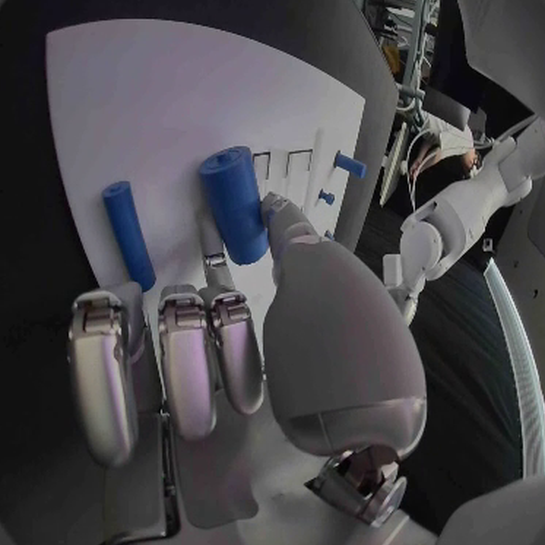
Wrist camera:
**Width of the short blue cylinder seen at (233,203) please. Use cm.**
3.2 cm

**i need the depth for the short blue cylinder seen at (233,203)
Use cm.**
11.6 cm

